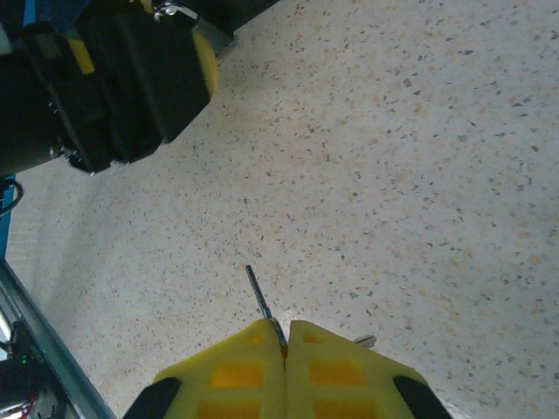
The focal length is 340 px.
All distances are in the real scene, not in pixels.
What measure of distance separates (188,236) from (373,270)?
0.157m

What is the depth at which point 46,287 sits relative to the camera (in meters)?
0.467

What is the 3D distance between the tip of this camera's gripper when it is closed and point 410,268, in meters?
0.097

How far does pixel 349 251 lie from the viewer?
0.614 feet

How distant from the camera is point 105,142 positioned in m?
0.161

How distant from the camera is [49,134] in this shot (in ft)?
0.527

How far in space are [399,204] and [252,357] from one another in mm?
125

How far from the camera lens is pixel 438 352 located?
15.8 cm

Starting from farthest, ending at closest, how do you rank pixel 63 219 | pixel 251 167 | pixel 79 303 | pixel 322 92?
1. pixel 63 219
2. pixel 79 303
3. pixel 251 167
4. pixel 322 92

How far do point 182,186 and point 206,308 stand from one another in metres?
0.100

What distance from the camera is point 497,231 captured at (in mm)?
145

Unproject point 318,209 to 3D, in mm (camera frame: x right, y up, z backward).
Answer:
(22, 2, -201)

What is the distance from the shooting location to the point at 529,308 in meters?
0.137

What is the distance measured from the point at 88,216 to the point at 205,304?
220 millimetres

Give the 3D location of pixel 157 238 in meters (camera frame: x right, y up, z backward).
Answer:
(-0.109, -0.023, -0.302)

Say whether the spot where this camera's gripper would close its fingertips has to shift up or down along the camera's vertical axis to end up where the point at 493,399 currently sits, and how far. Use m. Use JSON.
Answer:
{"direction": "down", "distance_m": 0.045}

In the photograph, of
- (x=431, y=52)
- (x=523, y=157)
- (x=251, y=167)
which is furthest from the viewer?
(x=251, y=167)

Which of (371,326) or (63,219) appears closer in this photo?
(371,326)

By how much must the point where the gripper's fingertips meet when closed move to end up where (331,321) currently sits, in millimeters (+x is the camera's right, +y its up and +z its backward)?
(27, -27, -100)

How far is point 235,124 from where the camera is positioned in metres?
0.245

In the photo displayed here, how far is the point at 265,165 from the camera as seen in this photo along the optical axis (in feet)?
0.743

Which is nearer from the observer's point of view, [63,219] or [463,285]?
[463,285]

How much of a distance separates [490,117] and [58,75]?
0.188m

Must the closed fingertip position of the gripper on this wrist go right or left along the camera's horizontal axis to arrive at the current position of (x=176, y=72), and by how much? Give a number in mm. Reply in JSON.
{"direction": "left", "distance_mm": 53}

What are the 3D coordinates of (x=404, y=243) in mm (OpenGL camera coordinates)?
(61, -15, -169)

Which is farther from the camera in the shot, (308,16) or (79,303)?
(79,303)

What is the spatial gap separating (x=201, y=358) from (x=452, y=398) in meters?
0.137
